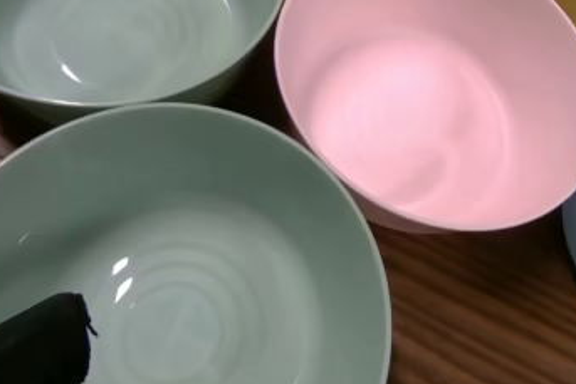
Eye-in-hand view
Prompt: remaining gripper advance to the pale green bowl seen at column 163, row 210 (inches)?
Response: Around 3.4 inches

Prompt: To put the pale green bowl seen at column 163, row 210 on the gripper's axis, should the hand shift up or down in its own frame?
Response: Down

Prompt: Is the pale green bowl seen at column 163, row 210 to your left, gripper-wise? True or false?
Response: True

